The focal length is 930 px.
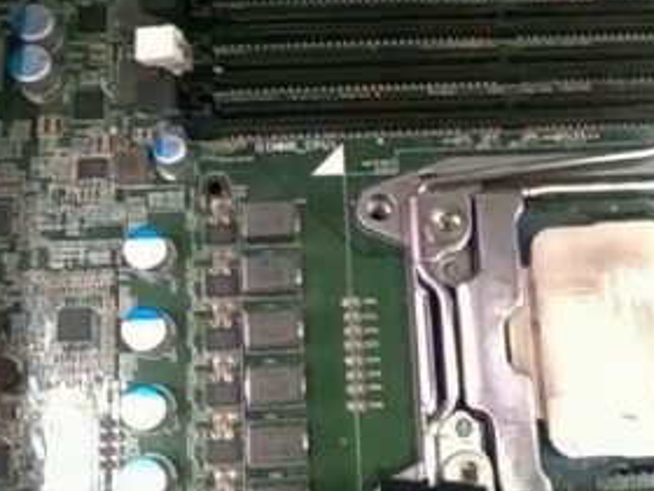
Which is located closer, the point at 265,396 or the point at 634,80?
the point at 265,396

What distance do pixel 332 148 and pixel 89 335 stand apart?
60 millimetres

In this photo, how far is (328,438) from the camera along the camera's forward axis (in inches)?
7.03

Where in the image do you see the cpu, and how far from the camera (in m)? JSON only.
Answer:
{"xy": [643, 340], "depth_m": 0.175}

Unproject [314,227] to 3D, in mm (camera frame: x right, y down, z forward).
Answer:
(-2, -4, 187)

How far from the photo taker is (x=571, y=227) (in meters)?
0.179

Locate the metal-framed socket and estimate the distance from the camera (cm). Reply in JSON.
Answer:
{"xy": [440, 298], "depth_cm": 17.9}

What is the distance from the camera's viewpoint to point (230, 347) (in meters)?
0.180

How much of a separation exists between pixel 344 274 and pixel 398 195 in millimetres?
19

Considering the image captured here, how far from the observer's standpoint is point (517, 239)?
0.180 meters

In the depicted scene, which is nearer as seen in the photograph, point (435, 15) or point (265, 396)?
point (265, 396)

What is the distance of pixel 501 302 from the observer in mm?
177

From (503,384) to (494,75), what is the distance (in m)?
0.064

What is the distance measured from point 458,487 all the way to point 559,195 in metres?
0.060

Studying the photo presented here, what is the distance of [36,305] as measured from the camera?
0.183 m

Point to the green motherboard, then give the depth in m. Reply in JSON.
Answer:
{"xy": [10, 298], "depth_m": 0.183}

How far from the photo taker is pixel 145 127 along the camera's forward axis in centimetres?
19.0

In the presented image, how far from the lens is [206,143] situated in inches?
7.48

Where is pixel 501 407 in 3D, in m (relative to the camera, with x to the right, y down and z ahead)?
(0.033, 0.030, 0.173)
